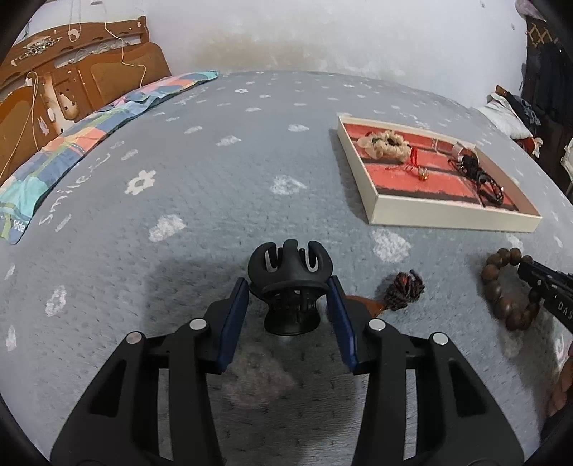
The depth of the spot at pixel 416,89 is 1.058 m.
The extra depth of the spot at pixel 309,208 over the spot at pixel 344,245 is 0.034 m.
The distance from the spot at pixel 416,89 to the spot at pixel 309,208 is 1.492 m.
